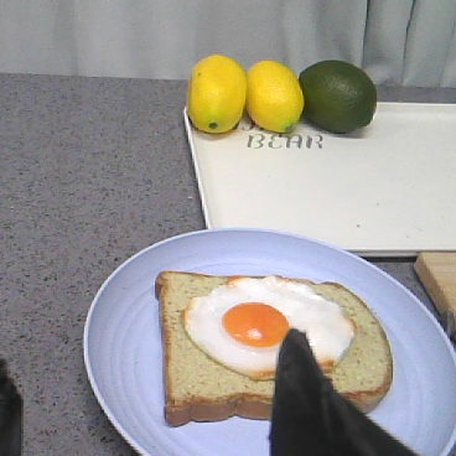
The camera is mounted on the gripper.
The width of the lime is 6.9cm.
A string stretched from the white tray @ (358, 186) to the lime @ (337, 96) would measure 10.5cm.
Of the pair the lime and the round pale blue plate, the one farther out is the lime.
